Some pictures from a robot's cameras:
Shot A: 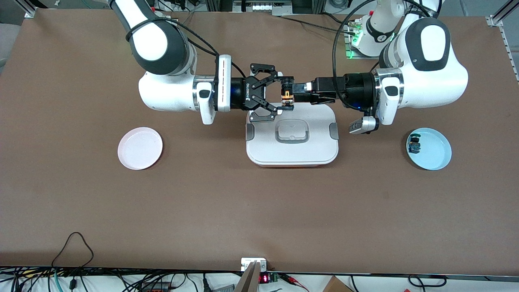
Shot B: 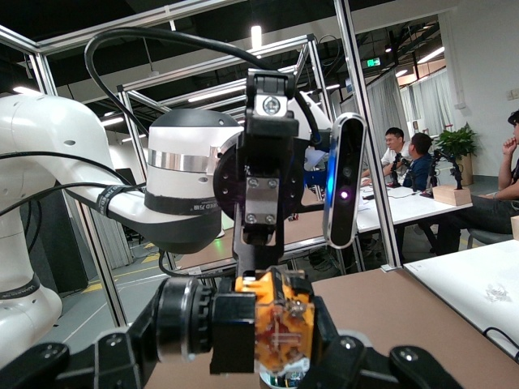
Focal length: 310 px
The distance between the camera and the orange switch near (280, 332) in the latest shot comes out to 0.127m.
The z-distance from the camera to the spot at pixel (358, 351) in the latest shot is 0.107m.
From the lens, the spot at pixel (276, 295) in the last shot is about 0.131m away.
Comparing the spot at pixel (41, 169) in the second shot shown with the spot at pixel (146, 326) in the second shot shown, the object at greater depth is the spot at pixel (41, 169) in the second shot shown.
